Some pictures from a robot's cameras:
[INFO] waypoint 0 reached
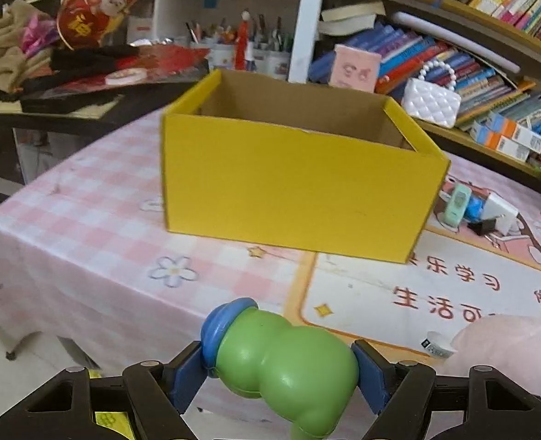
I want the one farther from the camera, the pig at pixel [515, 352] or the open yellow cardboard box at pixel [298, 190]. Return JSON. {"answer": "open yellow cardboard box"}
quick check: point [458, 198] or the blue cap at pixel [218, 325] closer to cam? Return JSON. {"answer": "blue cap at pixel [218, 325]"}
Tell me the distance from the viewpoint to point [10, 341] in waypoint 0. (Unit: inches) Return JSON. {"answer_in": 33.7}
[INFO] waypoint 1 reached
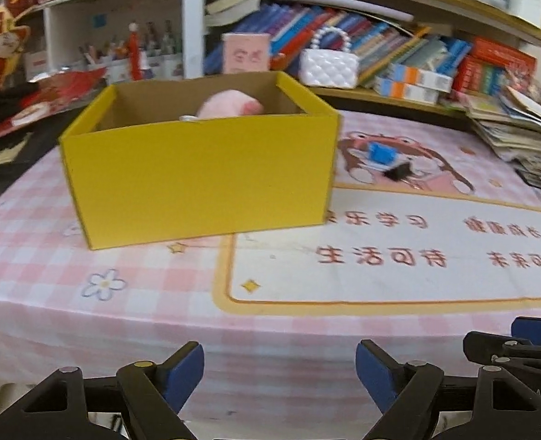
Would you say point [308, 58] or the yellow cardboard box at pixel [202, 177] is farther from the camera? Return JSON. {"answer": "point [308, 58]"}
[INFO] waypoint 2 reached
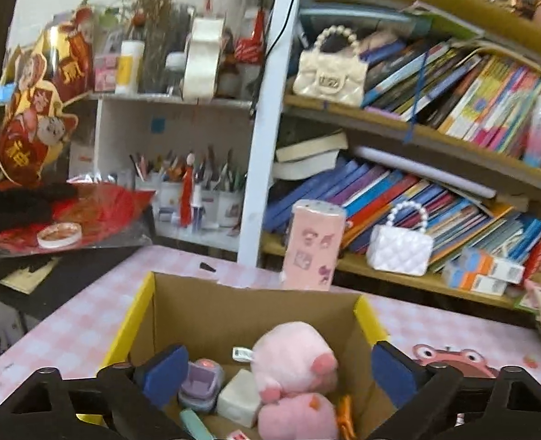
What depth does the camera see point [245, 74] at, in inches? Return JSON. {"answer_in": 26.9}
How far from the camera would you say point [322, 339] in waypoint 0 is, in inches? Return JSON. {"answer_in": 4.9}
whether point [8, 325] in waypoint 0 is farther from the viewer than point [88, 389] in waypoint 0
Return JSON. {"answer": true}
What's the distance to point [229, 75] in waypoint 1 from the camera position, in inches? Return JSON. {"answer_in": 17.2}
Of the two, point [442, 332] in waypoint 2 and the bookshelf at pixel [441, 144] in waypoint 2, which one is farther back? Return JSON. {"answer": "bookshelf at pixel [441, 144] in waypoint 2"}
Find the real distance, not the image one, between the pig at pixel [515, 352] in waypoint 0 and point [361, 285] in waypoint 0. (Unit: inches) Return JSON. {"answer_in": 6.5}
